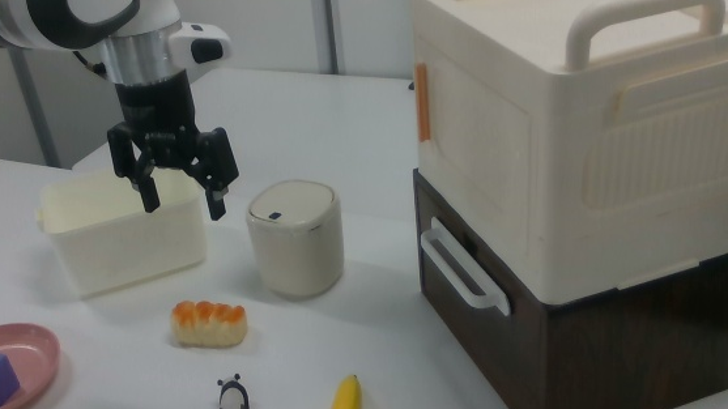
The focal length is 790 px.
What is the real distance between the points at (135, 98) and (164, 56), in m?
0.054
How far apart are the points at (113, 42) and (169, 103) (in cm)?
8.1
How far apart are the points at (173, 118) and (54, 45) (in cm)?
15.4
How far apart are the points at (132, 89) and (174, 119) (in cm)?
5.1
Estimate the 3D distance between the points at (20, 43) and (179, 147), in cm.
19.2
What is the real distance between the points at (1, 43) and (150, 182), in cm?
23.4
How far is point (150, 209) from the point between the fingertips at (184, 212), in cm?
4.4
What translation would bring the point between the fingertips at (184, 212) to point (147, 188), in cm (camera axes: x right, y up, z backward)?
-4.4, 2.7, -0.2
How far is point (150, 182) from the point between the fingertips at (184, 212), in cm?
5.4
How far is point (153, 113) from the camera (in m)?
0.805
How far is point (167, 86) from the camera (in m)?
0.799
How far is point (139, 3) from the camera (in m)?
0.744
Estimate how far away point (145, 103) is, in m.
0.800
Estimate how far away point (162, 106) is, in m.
0.804
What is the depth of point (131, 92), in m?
0.800
